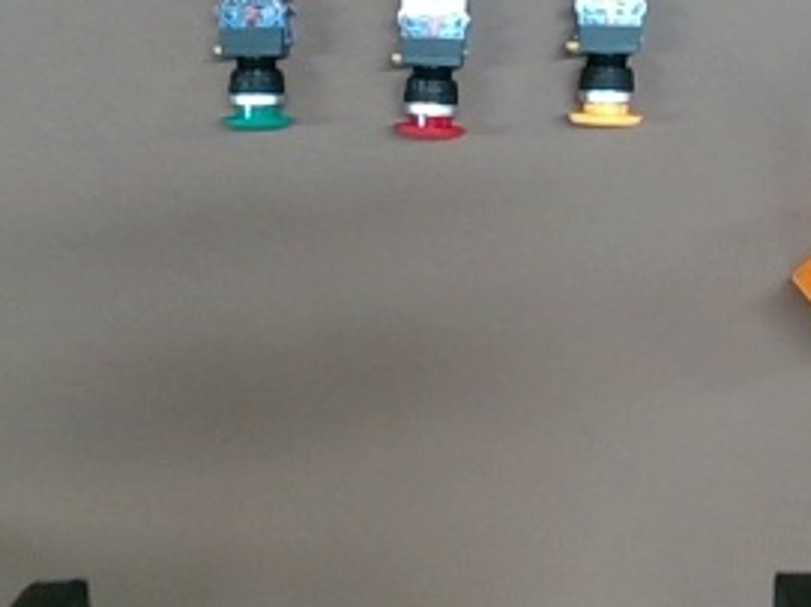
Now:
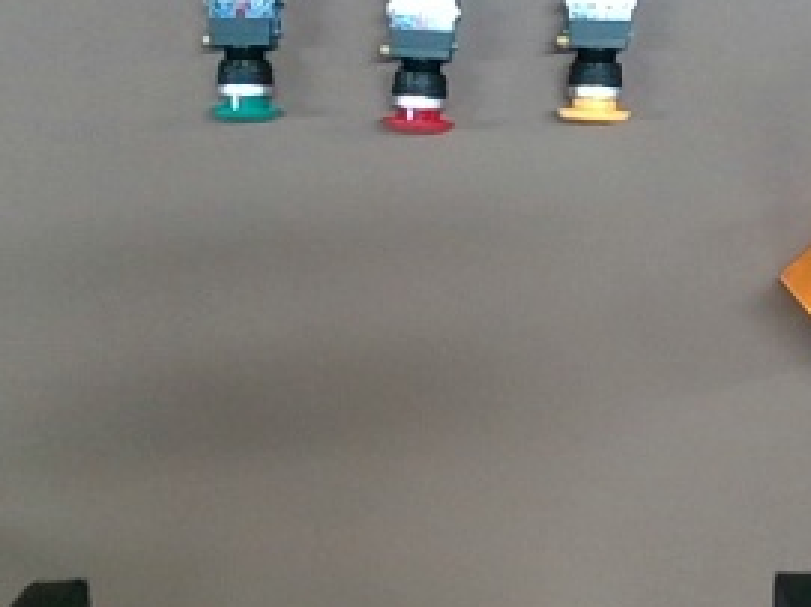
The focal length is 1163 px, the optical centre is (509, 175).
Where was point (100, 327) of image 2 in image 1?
[116, 336]
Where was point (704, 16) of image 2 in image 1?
[714, 19]
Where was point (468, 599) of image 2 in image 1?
[485, 598]
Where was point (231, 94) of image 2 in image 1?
[244, 103]
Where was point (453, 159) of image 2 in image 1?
[465, 165]
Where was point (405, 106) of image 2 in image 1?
[417, 113]
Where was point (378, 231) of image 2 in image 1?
[391, 237]
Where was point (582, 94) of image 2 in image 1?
[593, 98]
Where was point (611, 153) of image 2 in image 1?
[623, 157]
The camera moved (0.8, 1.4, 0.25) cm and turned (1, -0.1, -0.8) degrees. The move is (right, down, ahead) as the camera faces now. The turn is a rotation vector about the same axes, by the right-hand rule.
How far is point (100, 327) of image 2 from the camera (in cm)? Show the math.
Same point in image 1: (116, 336)
Lens distortion: small
With the camera's turn undone = (116, 336) rotated by (-1, 0.1, 0.8) degrees = (115, 351)
Shift in y = 351 - 327 = 24 px
Pixels from centre = 351 - 175 = 176 px
Depth = (focal length · move down - pixels from centre · move ahead) / shift = (1163 · 1.4 - 176 · 0.25) / 24 = (1628.2 - 44) / 24 = 1584.2 / 24 = 66.0 cm
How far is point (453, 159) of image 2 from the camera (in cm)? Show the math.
Same point in image 1: (465, 165)
Lens distortion: small
With the camera's turn undone = (465, 165) rotated by (-1, 0.1, 0.8) degrees = (467, 185)
Shift in y = 185 - 159 = 26 px
Pixels from centre = 185 - 175 = 10 px
Depth = (focal length · move down - pixels from centre · move ahead) / shift = (1163 · 1.4 - 10 · 0.25) / 26 = (1628.2 - 2.5) / 26 = 1625.7 / 26 = 62.5 cm
